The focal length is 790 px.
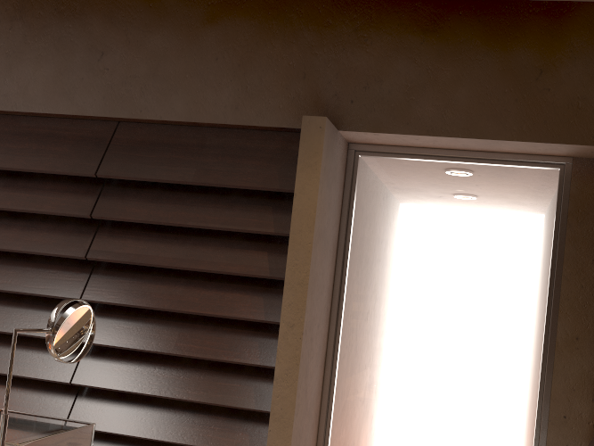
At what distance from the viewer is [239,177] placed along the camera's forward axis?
3493 millimetres

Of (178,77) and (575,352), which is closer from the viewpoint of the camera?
(575,352)

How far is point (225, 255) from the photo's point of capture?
3.49 metres

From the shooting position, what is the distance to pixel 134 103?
3719 millimetres

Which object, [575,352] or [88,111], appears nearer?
[575,352]

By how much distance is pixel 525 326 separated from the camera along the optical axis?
11.3 ft

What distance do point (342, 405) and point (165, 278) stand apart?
100 centimetres

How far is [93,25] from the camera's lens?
12.5 feet

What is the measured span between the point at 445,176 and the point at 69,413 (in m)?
2.02

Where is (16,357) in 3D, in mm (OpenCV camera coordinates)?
(-1301, 623, 3682)

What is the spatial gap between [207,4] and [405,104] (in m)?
1.04

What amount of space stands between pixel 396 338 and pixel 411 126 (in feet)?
3.15

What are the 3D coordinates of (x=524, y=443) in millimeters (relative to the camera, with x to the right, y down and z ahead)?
(998, 964, 3389)

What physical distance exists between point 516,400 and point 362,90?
1.52 metres

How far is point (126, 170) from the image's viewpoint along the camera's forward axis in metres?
3.62

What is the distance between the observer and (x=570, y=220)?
3.42 metres

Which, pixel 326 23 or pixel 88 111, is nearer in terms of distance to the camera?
pixel 326 23

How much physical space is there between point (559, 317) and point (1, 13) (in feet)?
9.84

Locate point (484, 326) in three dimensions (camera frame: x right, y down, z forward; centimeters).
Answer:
(84, 46, 349)

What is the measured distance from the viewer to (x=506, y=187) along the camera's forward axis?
11.6ft

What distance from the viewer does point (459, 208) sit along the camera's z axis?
11.7 ft
